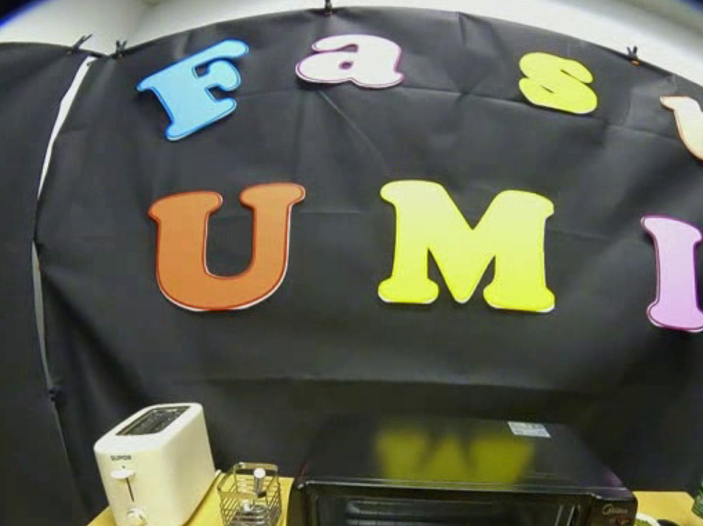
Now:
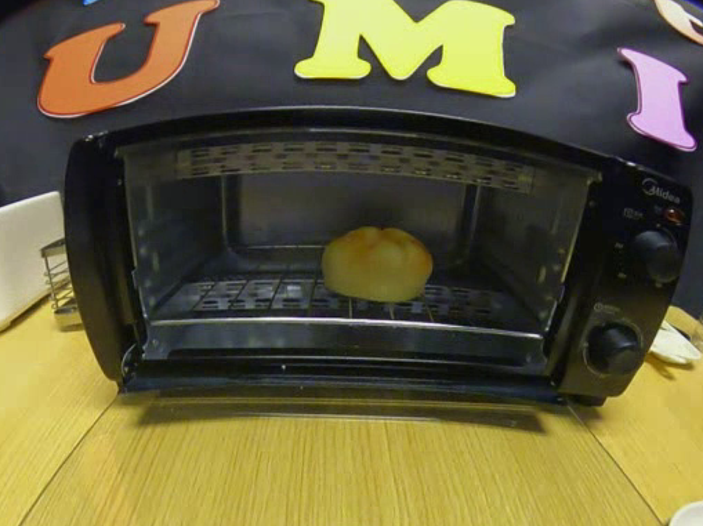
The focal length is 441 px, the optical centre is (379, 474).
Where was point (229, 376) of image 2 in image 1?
out of view
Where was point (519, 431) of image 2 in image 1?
out of view
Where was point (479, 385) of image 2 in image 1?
out of view
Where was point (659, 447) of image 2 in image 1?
out of view
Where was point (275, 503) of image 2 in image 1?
out of view
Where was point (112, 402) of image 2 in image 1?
out of view
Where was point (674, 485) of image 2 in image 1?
out of view
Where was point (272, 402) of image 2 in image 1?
out of view
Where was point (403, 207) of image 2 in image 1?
hidden
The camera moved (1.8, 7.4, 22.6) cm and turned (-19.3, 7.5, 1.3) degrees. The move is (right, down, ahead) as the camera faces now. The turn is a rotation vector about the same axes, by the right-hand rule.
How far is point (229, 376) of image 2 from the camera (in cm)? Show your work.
Match in image 1: out of view, so can't triangulate
Depth ≈ 22.3 cm
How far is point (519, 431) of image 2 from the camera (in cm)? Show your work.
Match in image 1: out of view, so can't triangulate
Depth ≈ 24.5 cm
